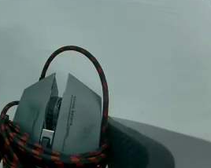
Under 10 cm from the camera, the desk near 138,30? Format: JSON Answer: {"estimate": false}
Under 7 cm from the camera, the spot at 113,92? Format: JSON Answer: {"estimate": false}
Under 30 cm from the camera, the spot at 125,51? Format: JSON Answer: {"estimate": true}
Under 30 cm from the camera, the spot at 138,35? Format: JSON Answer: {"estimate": true}
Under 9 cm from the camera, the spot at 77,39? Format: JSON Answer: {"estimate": false}
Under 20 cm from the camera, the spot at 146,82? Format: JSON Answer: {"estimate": true}
